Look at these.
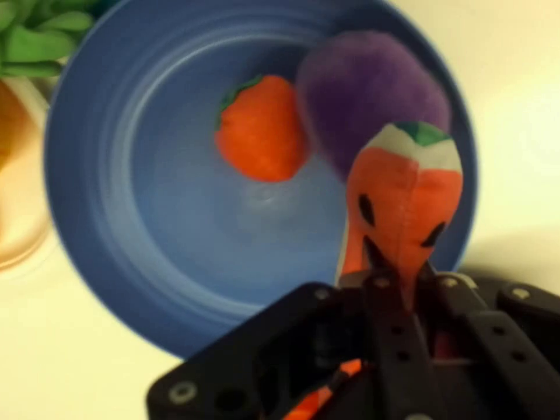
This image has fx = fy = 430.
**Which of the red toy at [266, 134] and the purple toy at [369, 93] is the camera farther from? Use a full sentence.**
For the red toy at [266, 134] versus the purple toy at [369, 93], the deeper object is the red toy.

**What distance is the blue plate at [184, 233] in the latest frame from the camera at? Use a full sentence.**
The range from the camera to the blue plate at [184, 233] in the latest frame is 301 millimetres.

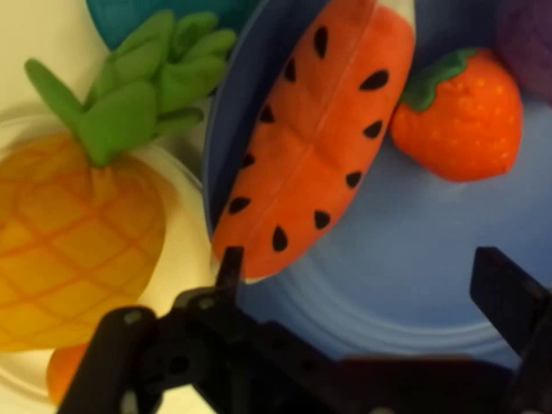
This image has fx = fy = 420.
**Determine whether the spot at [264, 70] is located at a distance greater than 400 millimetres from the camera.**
no

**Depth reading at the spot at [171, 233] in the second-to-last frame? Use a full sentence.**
The spot at [171, 233] in the second-to-last frame sits 301 millimetres from the camera.

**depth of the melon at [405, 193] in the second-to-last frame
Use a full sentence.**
The melon at [405, 193] in the second-to-last frame sits 129 millimetres from the camera.

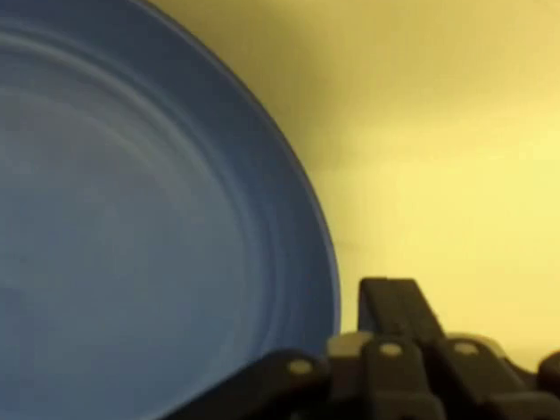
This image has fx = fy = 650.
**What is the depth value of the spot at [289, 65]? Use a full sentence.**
Looking through the camera, the spot at [289, 65] is about 213 millimetres away.

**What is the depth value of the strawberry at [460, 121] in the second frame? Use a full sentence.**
Relative to the camera, the strawberry at [460, 121] in the second frame sits at a depth of 171 millimetres.

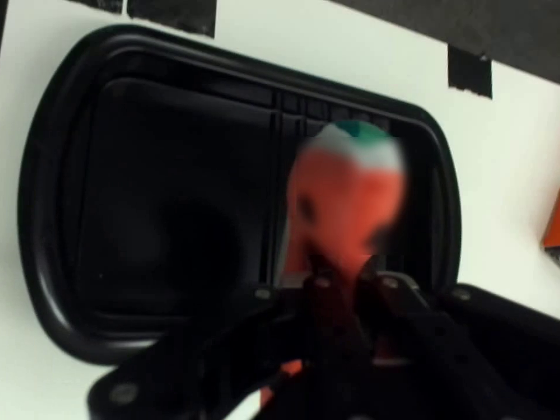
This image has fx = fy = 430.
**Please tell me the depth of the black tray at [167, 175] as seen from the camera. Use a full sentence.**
The black tray at [167, 175] has a depth from the camera of 218 millimetres.

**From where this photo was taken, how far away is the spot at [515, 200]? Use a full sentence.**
The spot at [515, 200] has a depth from the camera of 357 millimetres.

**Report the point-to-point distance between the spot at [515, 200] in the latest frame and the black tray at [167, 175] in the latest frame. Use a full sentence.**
Taking depth into account, the spot at [515, 200] in the latest frame and the black tray at [167, 175] in the latest frame are 283 millimetres apart.

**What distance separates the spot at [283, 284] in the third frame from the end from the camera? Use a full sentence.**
The camera's distance to the spot at [283, 284] in the third frame from the end comes out to 235 millimetres.

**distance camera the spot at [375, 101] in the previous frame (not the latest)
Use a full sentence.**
The spot at [375, 101] in the previous frame (not the latest) sits 217 millimetres from the camera.

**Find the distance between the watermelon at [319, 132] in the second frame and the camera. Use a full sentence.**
The camera's distance to the watermelon at [319, 132] in the second frame comes out to 170 millimetres.

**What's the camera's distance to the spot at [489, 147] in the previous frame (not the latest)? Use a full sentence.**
Looking through the camera, the spot at [489, 147] in the previous frame (not the latest) is about 223 millimetres away.

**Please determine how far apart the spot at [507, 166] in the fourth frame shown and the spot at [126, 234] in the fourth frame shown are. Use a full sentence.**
The direct distance between the spot at [507, 166] in the fourth frame shown and the spot at [126, 234] in the fourth frame shown works out to 300 millimetres.

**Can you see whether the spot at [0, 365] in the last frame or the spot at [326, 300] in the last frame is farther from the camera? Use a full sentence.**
When the spot at [0, 365] in the last frame and the spot at [326, 300] in the last frame are compared by camera distance, the farther is the spot at [0, 365] in the last frame.

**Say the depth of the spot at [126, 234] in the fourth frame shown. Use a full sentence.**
The spot at [126, 234] in the fourth frame shown has a depth from the camera of 206 millimetres.

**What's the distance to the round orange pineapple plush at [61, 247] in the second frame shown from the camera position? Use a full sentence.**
Looking through the camera, the round orange pineapple plush at [61, 247] in the second frame shown is about 154 millimetres away.

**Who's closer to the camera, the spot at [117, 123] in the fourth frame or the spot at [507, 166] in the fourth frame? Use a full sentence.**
For the spot at [117, 123] in the fourth frame versus the spot at [507, 166] in the fourth frame, closer to the camera is the spot at [117, 123] in the fourth frame.

